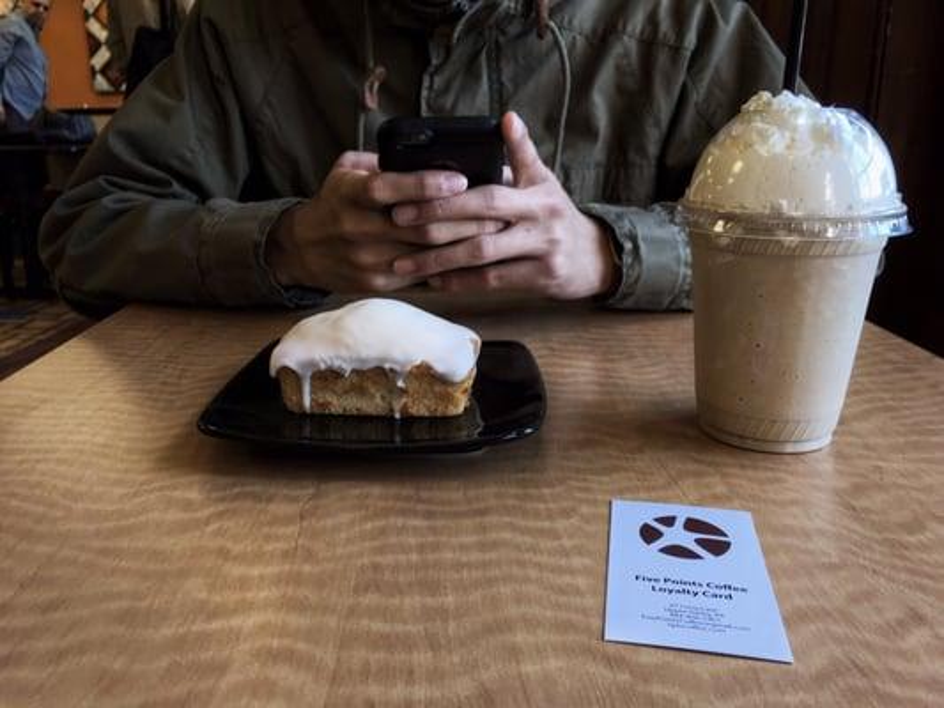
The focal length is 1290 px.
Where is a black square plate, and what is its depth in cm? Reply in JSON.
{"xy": [459, 434], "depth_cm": 54.3}
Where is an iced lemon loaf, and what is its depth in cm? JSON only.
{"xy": [376, 361], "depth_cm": 56.0}
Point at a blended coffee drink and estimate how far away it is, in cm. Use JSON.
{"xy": [783, 266], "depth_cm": 52.7}
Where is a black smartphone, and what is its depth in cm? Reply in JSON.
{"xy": [443, 146], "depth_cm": 63.8}
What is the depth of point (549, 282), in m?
0.717
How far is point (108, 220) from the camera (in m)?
0.814
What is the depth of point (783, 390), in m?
0.543
